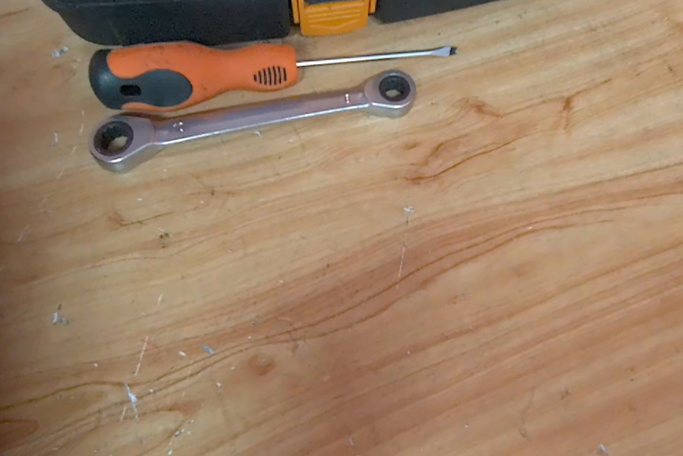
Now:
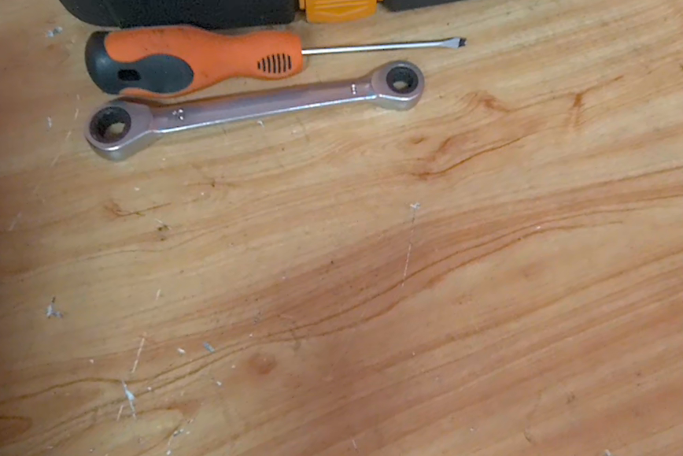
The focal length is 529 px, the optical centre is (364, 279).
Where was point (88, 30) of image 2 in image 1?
[92, 49]
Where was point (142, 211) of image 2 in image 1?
[144, 220]
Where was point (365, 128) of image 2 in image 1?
[359, 136]
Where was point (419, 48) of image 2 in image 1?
[410, 57]
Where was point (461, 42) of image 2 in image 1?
[452, 50]
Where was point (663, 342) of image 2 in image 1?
[656, 337]
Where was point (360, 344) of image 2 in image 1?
[356, 344]
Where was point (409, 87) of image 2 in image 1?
[401, 95]
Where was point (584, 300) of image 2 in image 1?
[576, 297]
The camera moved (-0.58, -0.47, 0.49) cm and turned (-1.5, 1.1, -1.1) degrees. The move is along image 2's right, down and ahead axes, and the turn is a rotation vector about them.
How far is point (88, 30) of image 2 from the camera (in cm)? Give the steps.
Match in image 1: (92, 49)
Lens distortion: small, but non-square pixels can throw off triangulation
Depth by eye ~ 23.4 cm
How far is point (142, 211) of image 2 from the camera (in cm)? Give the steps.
Match in image 1: (144, 220)
Lens distortion: small
With the camera's turn undone = (144, 220) rotated by (1.5, -1.1, 1.1) degrees = (133, 201)
Parallax in y = 201 - 211 = -10 px
Pixels from centre = 201 - 279 = -78 px
Depth = (focal length * move down - pixels from centre * move ahead) / parallax = (529 * (-0.47) - (-78) * 0.49) / (-10) = (-248.63 - (-38.22)) / (-10) = -210.41 / (-10) = 21.0 cm
